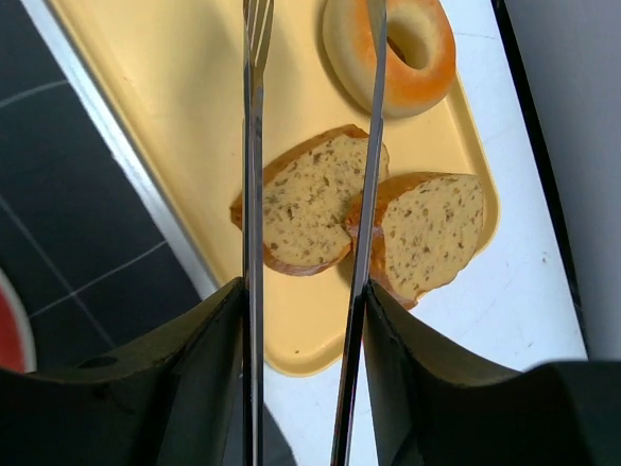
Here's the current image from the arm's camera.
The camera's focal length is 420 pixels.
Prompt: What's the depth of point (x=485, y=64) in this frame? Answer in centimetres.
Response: 32.6 cm

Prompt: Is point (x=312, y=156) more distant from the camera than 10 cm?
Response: yep

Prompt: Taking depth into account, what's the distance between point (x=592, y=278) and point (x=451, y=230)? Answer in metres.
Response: 0.216 m

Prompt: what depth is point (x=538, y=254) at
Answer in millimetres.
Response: 376 mm

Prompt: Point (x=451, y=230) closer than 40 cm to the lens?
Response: yep

